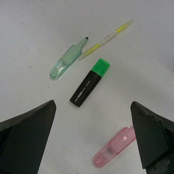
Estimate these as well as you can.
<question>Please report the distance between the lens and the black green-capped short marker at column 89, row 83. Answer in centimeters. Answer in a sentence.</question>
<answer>From the viewpoint of this photo, the black green-capped short marker at column 89, row 83 is 27.4 centimeters away.</answer>
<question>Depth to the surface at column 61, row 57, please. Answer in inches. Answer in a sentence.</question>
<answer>The surface at column 61, row 57 has a depth from the camera of 12.5 inches.</answer>
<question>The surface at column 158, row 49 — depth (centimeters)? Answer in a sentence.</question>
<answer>The z-distance from the camera to the surface at column 158, row 49 is 29.2 centimeters.</answer>
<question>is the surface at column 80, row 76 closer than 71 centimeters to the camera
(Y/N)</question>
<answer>Y</answer>
